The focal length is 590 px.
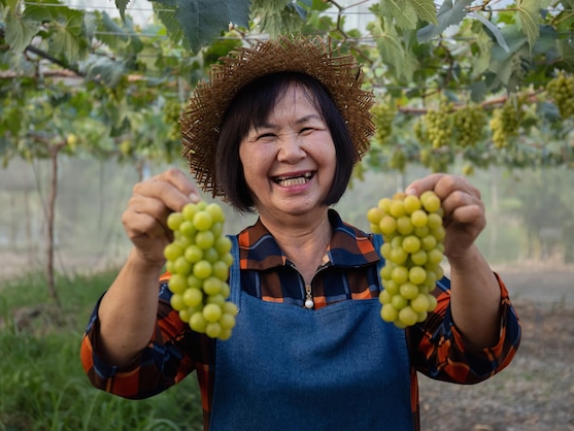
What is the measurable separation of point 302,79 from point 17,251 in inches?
497

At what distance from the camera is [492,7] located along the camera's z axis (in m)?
2.07

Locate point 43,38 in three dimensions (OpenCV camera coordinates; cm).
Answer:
(-110, -80, 266)

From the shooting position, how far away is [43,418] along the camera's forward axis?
304 cm

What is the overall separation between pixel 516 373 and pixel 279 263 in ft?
15.0

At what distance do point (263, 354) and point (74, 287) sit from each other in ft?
21.9

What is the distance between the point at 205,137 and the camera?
1640 millimetres

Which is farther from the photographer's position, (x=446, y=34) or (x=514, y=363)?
(x=514, y=363)

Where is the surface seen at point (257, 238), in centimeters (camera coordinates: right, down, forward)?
(-8, 6, 150)

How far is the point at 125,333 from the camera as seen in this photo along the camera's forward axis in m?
1.10

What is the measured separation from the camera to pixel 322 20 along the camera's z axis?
2.65 m

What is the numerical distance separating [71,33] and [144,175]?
9.79 m

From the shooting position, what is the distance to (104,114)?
447 cm

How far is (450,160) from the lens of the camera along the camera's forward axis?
826 cm

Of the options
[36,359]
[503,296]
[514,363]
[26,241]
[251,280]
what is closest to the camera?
[503,296]

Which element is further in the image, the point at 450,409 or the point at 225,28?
the point at 450,409

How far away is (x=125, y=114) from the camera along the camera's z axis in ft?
13.4

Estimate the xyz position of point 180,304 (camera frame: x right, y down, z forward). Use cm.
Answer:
(-16, 14, 91)

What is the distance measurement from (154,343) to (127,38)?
205cm

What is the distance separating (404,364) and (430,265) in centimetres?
50

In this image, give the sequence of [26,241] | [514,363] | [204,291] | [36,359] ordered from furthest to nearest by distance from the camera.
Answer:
1. [26,241]
2. [514,363]
3. [36,359]
4. [204,291]

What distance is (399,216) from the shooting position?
3.06ft

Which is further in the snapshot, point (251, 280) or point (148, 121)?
point (148, 121)
